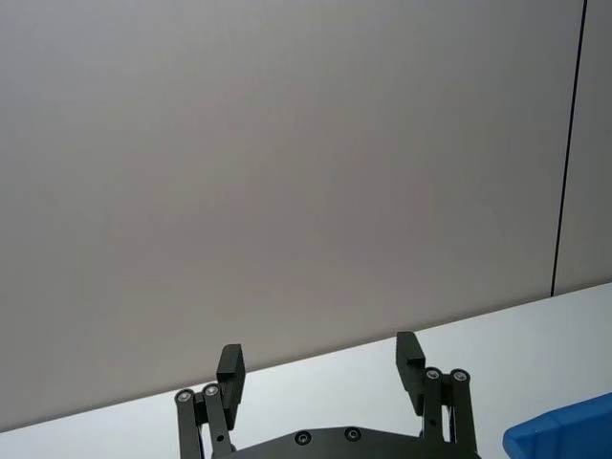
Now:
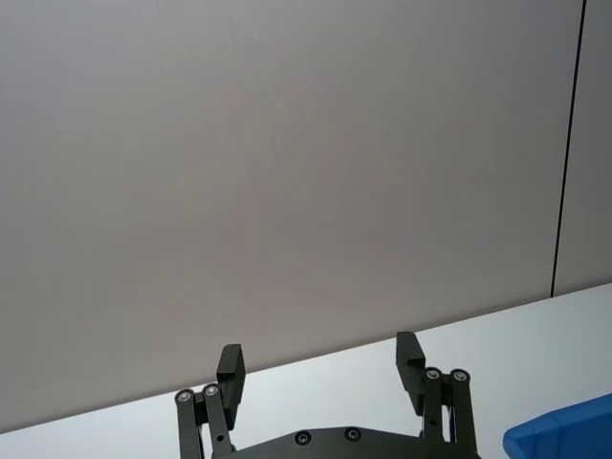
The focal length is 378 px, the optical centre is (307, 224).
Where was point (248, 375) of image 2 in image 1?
[248, 374]
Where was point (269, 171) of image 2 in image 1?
[270, 171]
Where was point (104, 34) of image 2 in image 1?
[105, 34]
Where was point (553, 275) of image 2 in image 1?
[553, 275]
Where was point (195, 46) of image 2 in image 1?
[196, 46]
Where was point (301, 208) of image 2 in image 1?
[302, 208]
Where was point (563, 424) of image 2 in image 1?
[563, 423]
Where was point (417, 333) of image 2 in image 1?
[417, 332]
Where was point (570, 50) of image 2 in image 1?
[571, 50]
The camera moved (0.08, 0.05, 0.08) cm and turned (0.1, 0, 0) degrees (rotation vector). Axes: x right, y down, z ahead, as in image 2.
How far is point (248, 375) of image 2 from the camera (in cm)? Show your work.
Match in image 1: (248, 374)
Lens distortion: small
With the camera's turn undone = (248, 374) rotated by (-0.1, 0, 0) degrees = (248, 375)
Parallax in x = 248 - 248 = 0 px, too small to triangulate
Depth ≈ 53.3 cm
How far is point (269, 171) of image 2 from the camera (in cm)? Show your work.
Match in image 1: (270, 171)
Lens distortion: small
With the camera's turn undone = (270, 171) rotated by (-0.1, 0, 0) degrees = (270, 172)
Parallax in x = 270 - 269 = 1 px, too small to triangulate
Depth ≈ 43.8 cm
